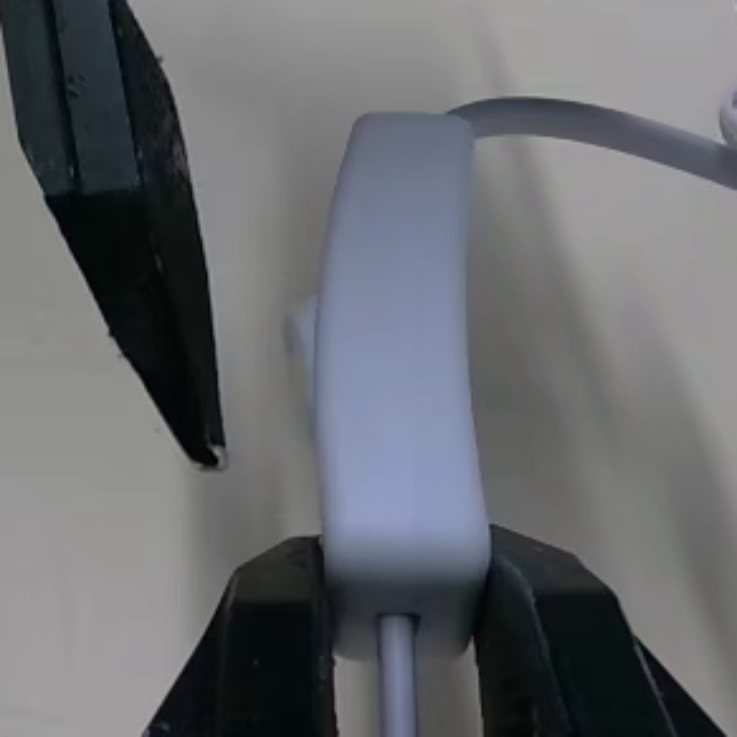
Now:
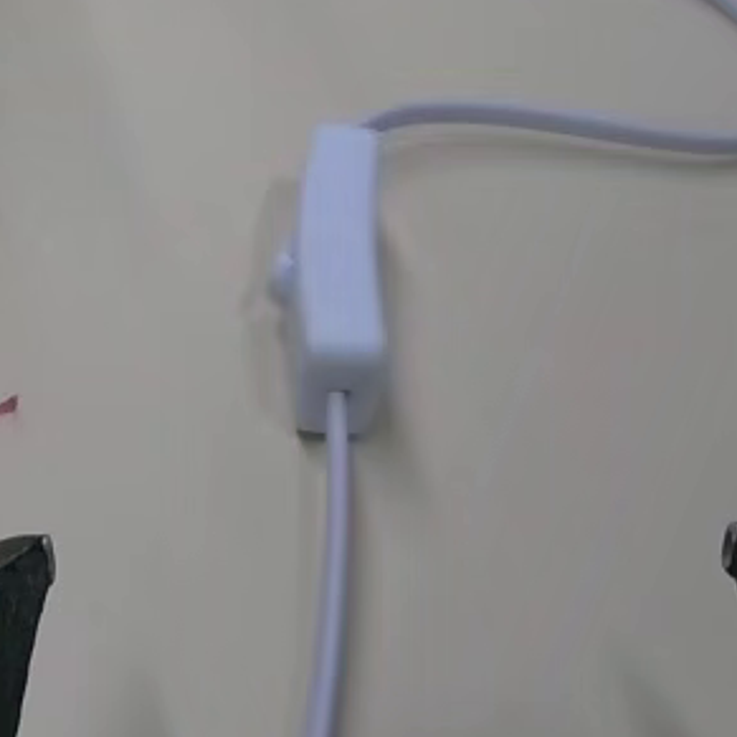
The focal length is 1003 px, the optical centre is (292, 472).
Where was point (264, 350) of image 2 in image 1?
out of view
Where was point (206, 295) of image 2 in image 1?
hidden
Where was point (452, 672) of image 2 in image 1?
out of view
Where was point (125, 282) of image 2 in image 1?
hidden
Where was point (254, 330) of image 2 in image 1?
out of view
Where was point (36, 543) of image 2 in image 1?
on the gripper
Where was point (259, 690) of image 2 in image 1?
out of view
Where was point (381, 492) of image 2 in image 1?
out of view
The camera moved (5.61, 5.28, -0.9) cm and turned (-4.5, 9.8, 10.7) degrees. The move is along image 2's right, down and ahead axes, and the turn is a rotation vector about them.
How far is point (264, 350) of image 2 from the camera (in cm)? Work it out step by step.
In image 1: out of view, so can't triangulate
Depth: about 19.2 cm
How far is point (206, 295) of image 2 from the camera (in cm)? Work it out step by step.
In image 1: hidden, so can't triangulate
Depth: about 19.7 cm
